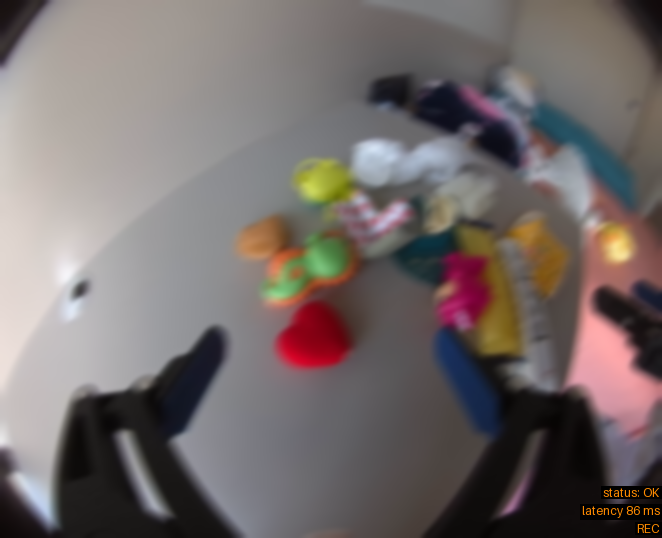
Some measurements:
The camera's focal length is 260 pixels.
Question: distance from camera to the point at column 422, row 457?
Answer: Looks like 5.2 inches.

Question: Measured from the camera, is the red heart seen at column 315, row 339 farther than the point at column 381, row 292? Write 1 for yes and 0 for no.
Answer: 0

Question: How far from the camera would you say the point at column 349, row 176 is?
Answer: Looks like 9.9 inches.

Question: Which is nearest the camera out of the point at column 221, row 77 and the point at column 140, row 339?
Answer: The point at column 140, row 339 is nearer.

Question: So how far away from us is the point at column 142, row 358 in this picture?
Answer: Its depth is about 6.4 inches.

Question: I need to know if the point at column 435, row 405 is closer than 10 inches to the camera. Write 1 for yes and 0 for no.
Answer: 1

